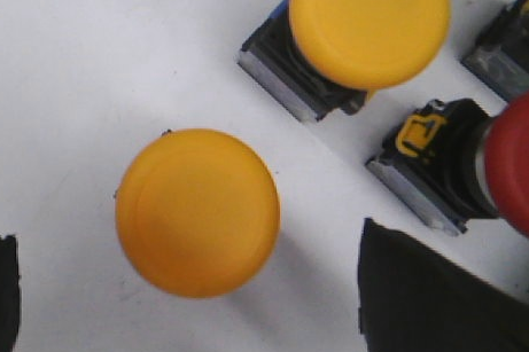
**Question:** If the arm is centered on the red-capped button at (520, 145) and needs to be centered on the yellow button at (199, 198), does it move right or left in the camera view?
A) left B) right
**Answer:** A)

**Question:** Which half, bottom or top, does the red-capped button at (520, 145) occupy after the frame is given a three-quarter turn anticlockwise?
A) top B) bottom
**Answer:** B)

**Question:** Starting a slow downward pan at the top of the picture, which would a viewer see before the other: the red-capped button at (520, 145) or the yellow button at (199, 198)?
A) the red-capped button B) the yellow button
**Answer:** A)

